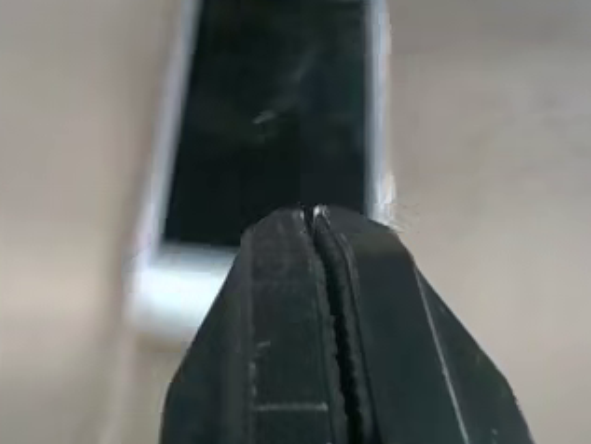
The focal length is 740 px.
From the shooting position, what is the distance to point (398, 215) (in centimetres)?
18.0

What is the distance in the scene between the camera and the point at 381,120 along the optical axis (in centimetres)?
19.2

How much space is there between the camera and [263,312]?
0.07 meters

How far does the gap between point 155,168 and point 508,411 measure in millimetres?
125

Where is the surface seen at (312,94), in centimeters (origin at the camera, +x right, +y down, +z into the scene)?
(0.4, -3.3, 19.2)

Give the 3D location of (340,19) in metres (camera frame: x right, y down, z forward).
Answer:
(0.012, -0.057, 0.208)

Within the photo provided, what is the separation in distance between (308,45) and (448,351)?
5.78 inches

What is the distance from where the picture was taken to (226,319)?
7.0cm

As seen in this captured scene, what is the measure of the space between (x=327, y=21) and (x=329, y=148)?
0.149ft

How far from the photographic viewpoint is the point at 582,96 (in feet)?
0.71

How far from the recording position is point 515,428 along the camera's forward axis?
0.210 feet

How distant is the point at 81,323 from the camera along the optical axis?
0.15 meters

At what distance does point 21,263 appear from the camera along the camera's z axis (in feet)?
0.53

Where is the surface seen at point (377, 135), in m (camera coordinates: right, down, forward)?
(0.020, -0.022, 0.188)

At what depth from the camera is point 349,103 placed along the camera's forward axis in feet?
0.63
